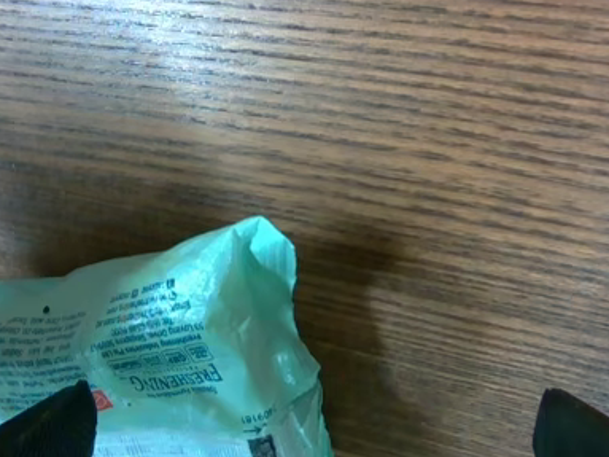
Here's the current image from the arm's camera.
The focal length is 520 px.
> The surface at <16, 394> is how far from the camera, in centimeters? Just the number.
10.5
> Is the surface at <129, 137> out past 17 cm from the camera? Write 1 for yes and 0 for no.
0
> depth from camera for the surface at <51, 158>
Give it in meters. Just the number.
0.130
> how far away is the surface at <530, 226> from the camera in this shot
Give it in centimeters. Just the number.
10.2
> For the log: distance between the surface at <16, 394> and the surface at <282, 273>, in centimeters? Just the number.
6.1
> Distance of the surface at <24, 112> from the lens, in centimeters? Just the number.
12.9
